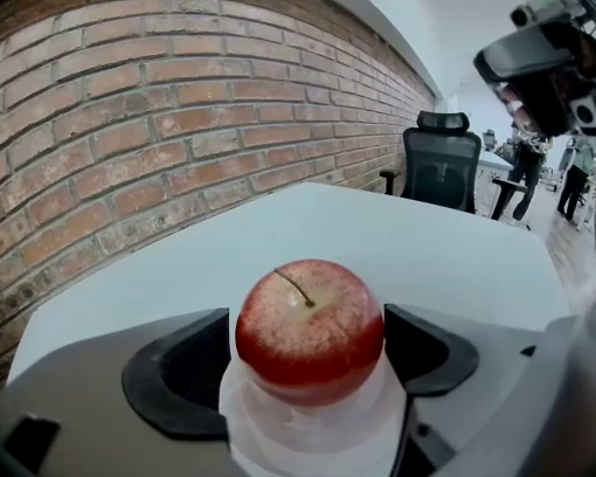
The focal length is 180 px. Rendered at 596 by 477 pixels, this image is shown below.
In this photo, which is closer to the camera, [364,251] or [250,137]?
[364,251]

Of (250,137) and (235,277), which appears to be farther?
(250,137)

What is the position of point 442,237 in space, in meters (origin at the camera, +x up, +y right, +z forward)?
(-0.002, 0.211, 0.212)

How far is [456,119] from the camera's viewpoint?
0.73 meters

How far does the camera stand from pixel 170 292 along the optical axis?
0.20 metres

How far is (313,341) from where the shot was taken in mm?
69

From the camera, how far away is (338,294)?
0.271ft

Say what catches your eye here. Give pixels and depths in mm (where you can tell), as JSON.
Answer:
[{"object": "black office chair", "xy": [438, 165], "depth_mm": 852}, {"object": "whitish plate", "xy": [314, 447]}, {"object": "apple", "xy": [309, 330], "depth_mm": 72}, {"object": "brick wall", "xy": [115, 130]}]

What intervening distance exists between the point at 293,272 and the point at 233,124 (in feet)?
1.32

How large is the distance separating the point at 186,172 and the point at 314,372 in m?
0.40

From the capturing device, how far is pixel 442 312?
13.3cm

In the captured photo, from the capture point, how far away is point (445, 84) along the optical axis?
135.6 cm

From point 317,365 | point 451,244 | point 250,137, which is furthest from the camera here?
point 250,137

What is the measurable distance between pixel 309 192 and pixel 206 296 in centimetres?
34.6

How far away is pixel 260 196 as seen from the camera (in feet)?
1.50

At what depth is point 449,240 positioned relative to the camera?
0.673ft

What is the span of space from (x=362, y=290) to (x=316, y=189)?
0.40 m

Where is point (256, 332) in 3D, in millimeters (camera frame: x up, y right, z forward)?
(-44, -20, 77)
